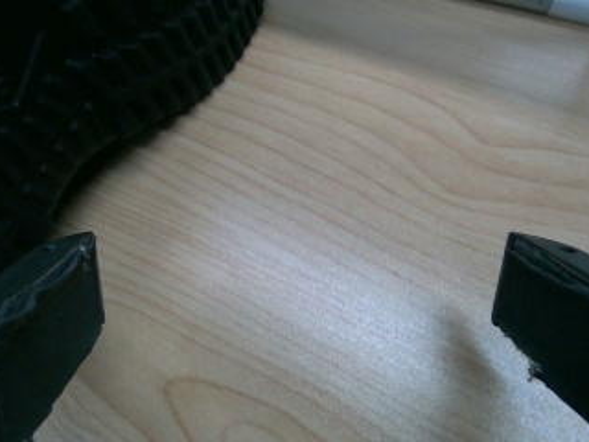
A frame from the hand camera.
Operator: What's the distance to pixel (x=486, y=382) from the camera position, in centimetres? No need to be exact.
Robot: 11 centimetres
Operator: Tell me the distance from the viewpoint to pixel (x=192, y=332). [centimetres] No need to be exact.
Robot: 12 centimetres
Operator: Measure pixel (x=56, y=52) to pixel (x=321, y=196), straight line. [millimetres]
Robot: 91 millimetres
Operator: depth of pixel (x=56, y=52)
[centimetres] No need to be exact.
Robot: 11 centimetres
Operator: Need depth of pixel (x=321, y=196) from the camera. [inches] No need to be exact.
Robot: 5 inches
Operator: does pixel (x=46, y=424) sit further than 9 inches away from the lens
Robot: no
